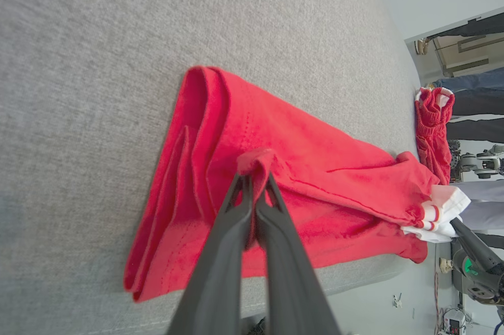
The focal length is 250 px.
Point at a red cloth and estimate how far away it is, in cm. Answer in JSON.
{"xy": [354, 191], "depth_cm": 20.6}
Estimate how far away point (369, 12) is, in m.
0.284
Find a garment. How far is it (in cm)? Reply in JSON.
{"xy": [488, 129], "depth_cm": 133.8}
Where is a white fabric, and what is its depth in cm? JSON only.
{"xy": [447, 203], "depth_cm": 27.4}
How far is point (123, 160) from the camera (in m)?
0.102
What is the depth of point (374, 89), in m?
0.270
